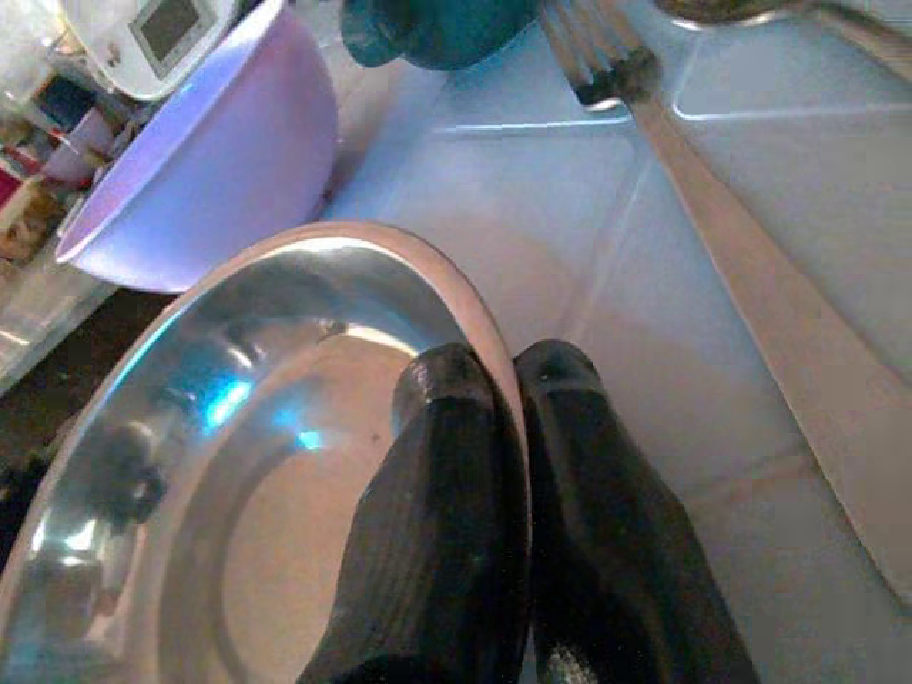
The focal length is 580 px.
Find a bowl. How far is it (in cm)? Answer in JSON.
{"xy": [225, 170], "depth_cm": 19.5}
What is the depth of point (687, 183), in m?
0.12
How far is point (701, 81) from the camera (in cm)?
13.2
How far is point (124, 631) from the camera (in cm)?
15.0
